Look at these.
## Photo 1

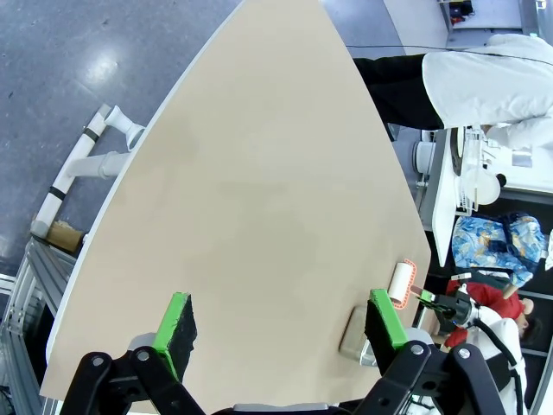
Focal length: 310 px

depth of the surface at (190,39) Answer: Roughly 44.6 inches
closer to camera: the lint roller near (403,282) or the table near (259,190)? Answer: The table
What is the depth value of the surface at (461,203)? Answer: Roughly 68.8 inches
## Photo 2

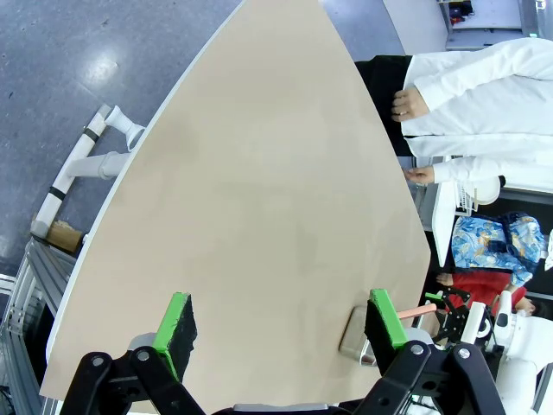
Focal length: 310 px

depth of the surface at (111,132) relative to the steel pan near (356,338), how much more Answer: Roughly 15.3 inches
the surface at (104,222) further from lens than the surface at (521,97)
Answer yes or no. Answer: No
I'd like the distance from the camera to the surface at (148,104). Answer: Roughly 41.4 inches
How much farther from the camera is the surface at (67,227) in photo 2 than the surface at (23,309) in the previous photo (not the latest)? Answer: 8.1 inches
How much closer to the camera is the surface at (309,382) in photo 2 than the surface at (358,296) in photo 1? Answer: 4.0 inches
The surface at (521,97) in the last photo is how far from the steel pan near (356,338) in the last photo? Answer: Roughly 28.9 inches
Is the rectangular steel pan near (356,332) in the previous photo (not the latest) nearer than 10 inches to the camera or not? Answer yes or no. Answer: No
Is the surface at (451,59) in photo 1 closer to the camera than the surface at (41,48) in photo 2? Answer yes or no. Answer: No
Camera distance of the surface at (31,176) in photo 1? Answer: Roughly 30.1 inches
